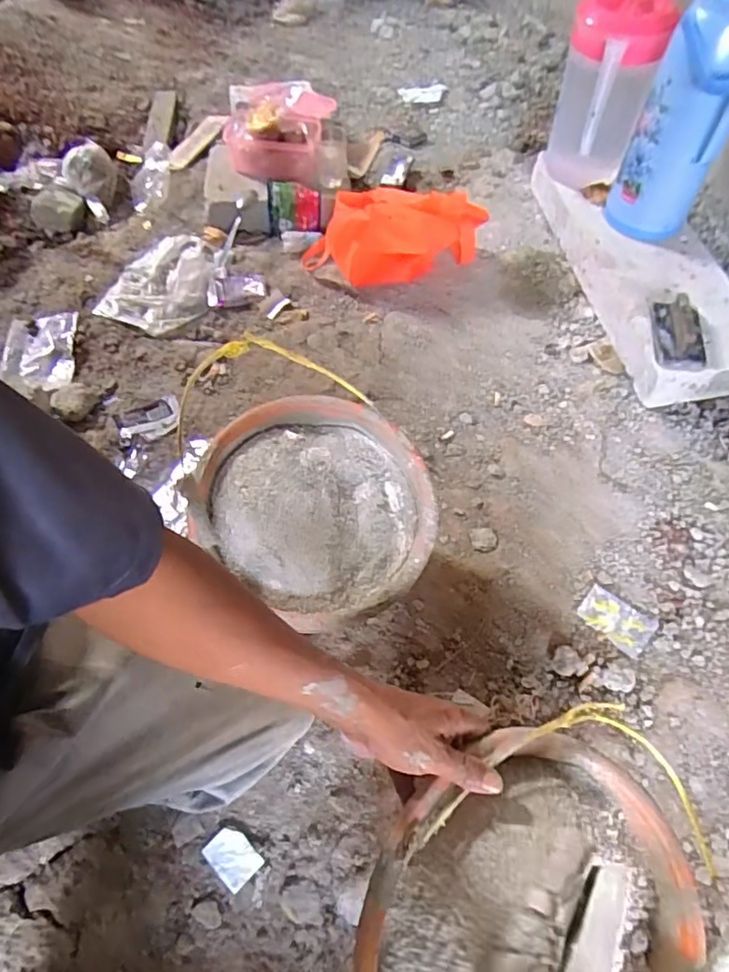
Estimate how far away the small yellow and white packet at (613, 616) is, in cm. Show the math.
Edges: (581, 600), (649, 643)
True span ≈ 10.3 cm
Apparent span = √((649 - 581)² + (643 - 600)²) = 80 px
Focal length ≈ 580 px
Distance = focal length × true span / apparent span = 580 × 10.3 / 80 = 74.7 cm
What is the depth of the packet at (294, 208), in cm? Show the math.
Edges: (268, 208), (320, 208)
True span ≈ 11.0 cm
Apparent span = 320 - 268 = 52 px
Distance = focal length × true span / apparent span = 580 × 11.0 / 52 = 122.7 cm
